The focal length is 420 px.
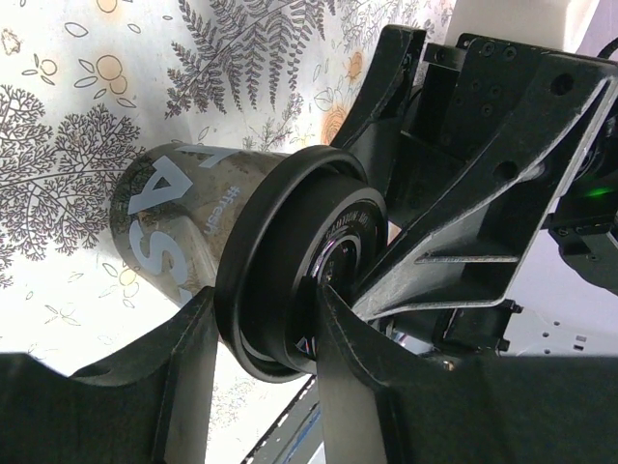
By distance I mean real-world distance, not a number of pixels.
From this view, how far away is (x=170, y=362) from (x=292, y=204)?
6.5 centimetres

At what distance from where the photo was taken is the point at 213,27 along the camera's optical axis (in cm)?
20.2

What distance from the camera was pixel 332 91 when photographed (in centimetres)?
31.1

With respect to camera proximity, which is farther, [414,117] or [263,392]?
[263,392]

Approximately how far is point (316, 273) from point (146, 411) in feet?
0.261

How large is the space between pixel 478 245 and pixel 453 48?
9.4 centimetres

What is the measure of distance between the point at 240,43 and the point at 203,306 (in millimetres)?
160

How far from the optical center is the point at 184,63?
0.633 feet

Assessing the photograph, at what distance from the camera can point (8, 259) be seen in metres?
0.148

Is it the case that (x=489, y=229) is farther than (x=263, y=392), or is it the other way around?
(x=263, y=392)

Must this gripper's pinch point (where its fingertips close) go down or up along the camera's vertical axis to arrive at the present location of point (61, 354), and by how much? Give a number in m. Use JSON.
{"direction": "down", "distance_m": 0.035}

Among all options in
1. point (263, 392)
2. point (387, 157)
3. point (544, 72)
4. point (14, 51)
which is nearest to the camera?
point (14, 51)

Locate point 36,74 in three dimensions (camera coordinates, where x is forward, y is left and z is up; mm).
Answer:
(140, 98, 56)

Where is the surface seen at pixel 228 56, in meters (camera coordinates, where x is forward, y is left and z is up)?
(0.215, 0.043, 0.092)

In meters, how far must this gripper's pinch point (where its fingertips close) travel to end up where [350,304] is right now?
0.034

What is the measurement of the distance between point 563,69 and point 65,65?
7.08 inches

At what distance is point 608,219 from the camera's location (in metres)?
0.246

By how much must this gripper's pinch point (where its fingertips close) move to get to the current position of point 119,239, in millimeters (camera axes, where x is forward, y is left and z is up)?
(33, 71, 17)

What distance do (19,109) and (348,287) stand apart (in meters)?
0.136

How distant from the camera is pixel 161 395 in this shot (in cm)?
6.7

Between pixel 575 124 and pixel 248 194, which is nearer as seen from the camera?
pixel 248 194

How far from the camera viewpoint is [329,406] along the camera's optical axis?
10.1cm

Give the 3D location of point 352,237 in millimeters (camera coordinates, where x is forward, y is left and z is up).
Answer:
(147, -15, -2)

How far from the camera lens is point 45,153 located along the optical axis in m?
0.150

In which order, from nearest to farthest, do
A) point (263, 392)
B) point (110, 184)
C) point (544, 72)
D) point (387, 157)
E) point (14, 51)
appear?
1. point (14, 51)
2. point (544, 72)
3. point (110, 184)
4. point (387, 157)
5. point (263, 392)

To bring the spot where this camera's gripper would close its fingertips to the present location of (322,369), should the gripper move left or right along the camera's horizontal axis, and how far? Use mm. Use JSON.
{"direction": "right", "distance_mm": 19}

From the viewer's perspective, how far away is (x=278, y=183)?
12.5 centimetres
